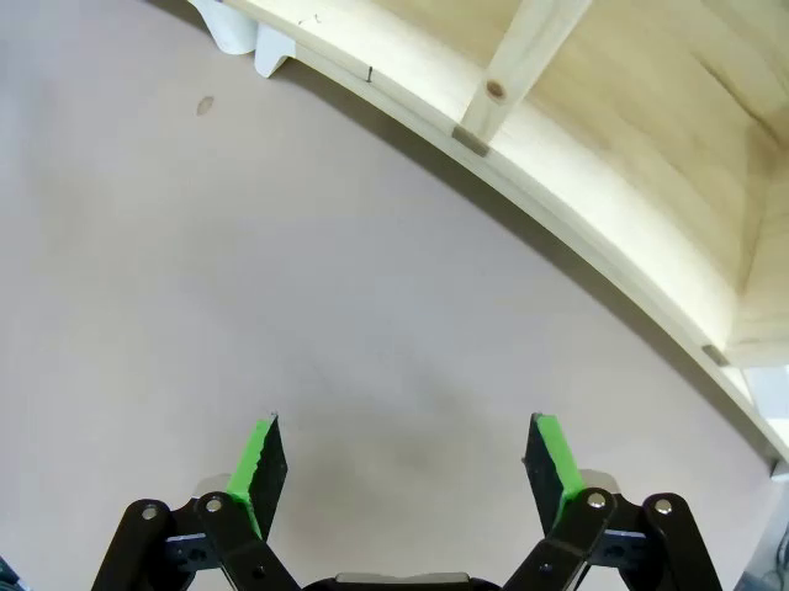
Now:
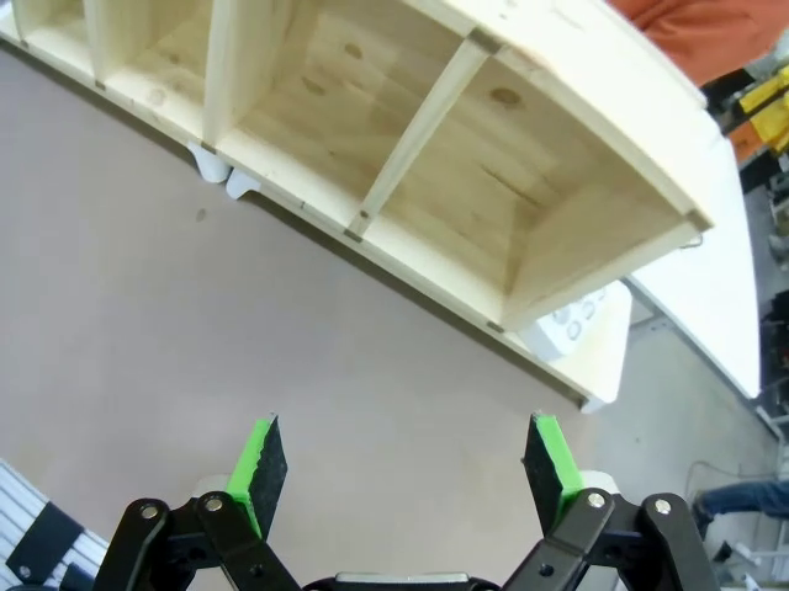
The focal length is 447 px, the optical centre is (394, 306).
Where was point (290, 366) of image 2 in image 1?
[326, 384]
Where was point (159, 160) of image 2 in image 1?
[159, 28]
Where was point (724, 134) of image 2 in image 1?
out of view
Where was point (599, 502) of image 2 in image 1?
on the gripper
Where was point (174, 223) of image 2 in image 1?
[160, 118]
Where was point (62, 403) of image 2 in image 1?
out of view
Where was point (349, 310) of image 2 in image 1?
[453, 286]
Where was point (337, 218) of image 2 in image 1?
[437, 102]
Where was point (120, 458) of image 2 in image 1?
[51, 493]
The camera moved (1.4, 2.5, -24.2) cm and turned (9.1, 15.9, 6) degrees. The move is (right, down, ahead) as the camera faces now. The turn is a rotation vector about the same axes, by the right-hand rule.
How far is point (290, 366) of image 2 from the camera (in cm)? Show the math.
Match in image 1: (326, 384)
Lens distortion: small
Corrected for the turn = (326, 384) rotated by (-9.1, -15.9, -6) degrees = (197, 485)
Shift in y = 485 − 366 = 119 px
Pixels from centre = 485 − 306 = 179 px
Depth = (focal length × move down − pixels from centre × move ahead) / shift = (447 × 2.5 − 179 × (-24.2)) / 119 = (1117.5 − (-4331.8)) / 119 = 5449.3 / 119 = 45.8 cm
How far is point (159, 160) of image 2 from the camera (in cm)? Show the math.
Match in image 1: (159, 28)
Lens distortion: too large to triangulate
Depth by eye ≈ 47.3 cm
